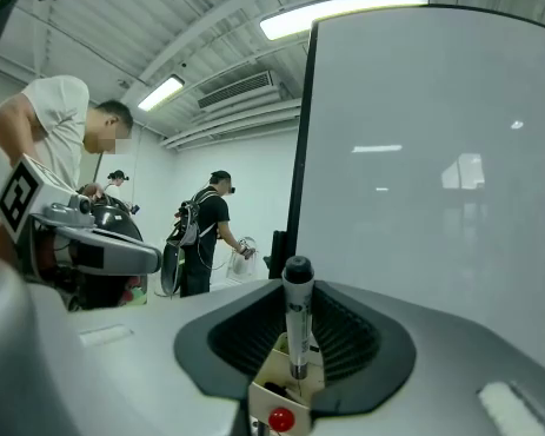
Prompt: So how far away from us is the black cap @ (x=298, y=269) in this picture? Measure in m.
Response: That's 0.097 m.

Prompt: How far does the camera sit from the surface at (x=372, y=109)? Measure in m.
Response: It's about 0.229 m away.

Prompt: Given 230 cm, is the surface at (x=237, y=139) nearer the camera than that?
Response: no

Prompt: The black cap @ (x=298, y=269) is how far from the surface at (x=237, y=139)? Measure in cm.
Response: The distance is about 342.5 cm.

